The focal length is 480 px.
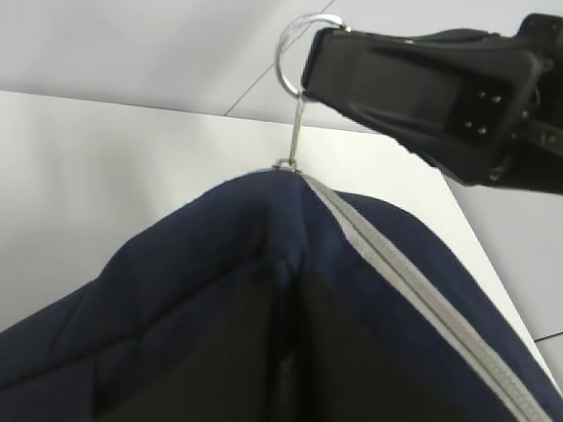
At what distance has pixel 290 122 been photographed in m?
0.528

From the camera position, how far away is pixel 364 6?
39.8cm

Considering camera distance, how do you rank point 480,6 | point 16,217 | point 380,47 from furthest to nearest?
1. point 480,6
2. point 16,217
3. point 380,47

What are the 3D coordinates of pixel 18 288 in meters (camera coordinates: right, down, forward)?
(-0.148, 0.044, 0.274)

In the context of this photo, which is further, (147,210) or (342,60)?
(147,210)

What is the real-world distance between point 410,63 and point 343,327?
3.31 inches

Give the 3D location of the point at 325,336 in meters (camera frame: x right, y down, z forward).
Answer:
(0.008, 0.022, 0.087)

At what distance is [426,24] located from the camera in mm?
458

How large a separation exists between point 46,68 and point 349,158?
340mm

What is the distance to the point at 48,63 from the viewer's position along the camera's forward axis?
328 millimetres

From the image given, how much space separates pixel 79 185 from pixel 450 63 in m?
0.271

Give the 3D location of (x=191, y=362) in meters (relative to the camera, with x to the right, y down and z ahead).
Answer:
(-0.014, 0.024, 0.076)

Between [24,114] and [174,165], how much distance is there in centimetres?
11.2

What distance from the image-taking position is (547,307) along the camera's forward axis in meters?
0.630

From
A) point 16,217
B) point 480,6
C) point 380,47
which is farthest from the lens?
point 480,6

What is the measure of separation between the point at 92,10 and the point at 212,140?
159mm

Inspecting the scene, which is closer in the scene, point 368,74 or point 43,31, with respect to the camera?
point 368,74

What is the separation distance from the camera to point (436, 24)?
18.25 inches

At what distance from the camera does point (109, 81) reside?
36.5 centimetres

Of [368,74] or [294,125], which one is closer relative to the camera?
[368,74]

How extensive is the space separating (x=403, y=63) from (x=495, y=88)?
2.6cm

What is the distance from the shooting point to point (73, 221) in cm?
31.4

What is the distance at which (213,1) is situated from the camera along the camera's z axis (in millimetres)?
333
